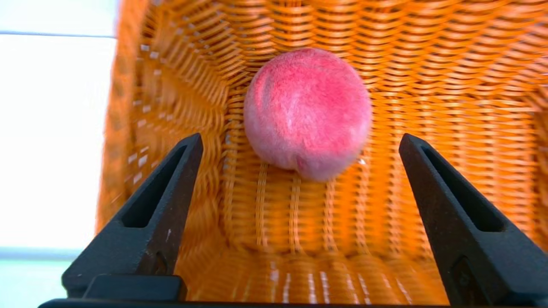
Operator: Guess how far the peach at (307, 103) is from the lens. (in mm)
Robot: 126 millimeters
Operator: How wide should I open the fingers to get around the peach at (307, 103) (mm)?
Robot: 63 millimeters
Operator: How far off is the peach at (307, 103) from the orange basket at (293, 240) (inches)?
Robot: 4.1 inches
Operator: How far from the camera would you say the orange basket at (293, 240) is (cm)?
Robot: 19.0 centimeters
